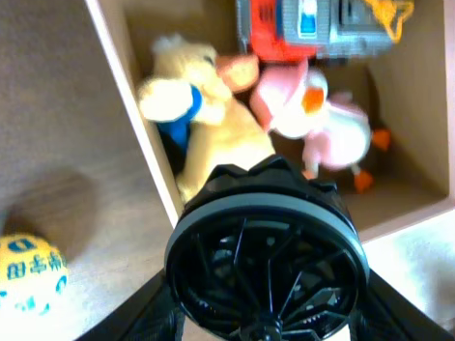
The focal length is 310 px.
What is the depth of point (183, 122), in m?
0.190
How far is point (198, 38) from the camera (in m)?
0.236
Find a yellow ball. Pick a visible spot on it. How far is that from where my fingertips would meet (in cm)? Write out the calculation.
Where the fingertips would meet: at (265, 278), depth ≈ 9.5 cm
Yellow ball: at (13, 273), depth ≈ 20.0 cm
Forward = object depth - fingertip depth = 20.0 - 9.5 = 10.5 cm
Right of the fingertips ≈ -16.4 cm
Down from the fingertips ≈ 3.5 cm
Total distance = sqrt(forward^2 + right^2 + down^2) = sqrt(10.5^2 + (-16.4)^2 + 3.5^2) = 19.8 cm
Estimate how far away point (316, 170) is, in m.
0.252
